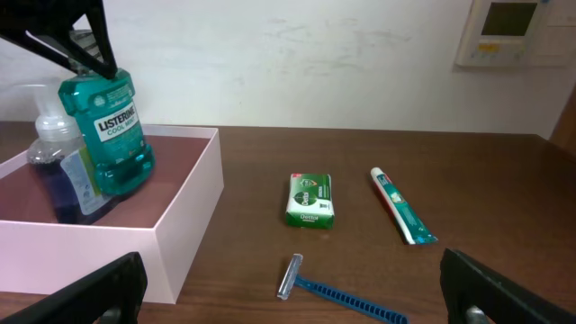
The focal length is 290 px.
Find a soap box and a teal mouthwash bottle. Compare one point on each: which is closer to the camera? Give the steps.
Soap box: at (309, 208), depth ~ 34.7 cm
Teal mouthwash bottle: at (94, 95), depth ~ 27.9 cm
Comparison: 27.9 < 34.7
Closer to the camera: teal mouthwash bottle
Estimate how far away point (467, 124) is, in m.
0.622
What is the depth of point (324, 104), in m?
0.605
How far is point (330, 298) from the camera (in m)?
0.268
